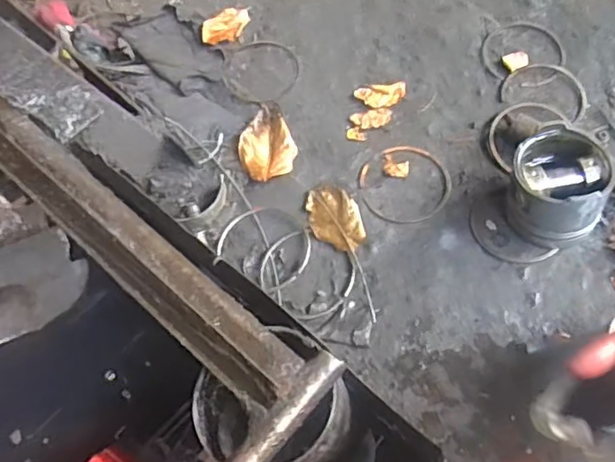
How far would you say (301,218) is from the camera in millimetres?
633

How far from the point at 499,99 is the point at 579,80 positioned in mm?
101

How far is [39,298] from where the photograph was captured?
0.62 m

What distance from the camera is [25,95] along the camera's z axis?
519mm

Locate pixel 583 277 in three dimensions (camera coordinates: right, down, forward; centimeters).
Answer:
(27.5, 4.6, 55.3)

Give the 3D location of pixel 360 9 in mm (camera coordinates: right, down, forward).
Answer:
(73, -292, 765)

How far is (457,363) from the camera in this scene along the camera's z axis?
21.21 inches

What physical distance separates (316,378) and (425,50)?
0.49 m

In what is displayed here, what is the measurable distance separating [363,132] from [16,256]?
385 mm

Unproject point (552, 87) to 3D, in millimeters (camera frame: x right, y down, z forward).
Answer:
(293, -171, 666)

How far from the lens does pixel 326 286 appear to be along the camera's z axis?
0.59 m

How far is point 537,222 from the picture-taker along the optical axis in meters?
0.54

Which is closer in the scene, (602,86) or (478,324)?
(478,324)

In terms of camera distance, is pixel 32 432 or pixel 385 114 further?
pixel 385 114

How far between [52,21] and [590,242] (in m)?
0.67

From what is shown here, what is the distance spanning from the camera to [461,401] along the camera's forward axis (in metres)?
0.52

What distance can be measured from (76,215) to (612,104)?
22.68 inches

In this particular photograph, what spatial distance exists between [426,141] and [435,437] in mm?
323

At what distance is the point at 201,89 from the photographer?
0.72 metres

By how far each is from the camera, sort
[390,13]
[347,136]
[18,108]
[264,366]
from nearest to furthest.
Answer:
[264,366] → [18,108] → [347,136] → [390,13]

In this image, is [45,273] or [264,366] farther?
[45,273]

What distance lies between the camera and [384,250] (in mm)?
600

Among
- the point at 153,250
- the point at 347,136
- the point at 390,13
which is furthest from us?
the point at 390,13
